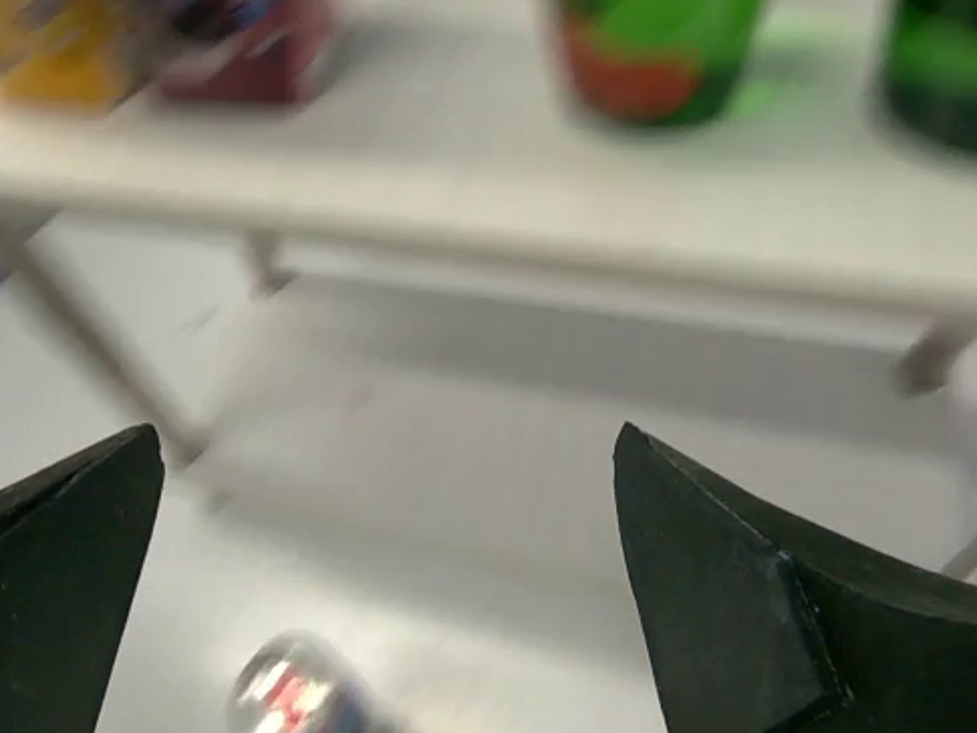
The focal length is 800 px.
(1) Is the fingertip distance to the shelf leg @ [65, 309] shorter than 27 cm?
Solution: No.
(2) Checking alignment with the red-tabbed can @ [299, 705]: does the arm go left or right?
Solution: Confirmed: left.
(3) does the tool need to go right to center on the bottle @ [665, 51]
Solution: Yes.
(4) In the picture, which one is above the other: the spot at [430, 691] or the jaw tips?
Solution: In the picture, the jaw tips are above the spot at [430, 691].
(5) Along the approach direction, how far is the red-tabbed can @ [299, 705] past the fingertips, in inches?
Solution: Approx. 1.3 in.
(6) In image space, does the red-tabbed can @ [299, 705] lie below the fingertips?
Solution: Yes.
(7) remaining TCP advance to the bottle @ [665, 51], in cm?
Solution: Roughly 13.2 cm ahead of the tips.
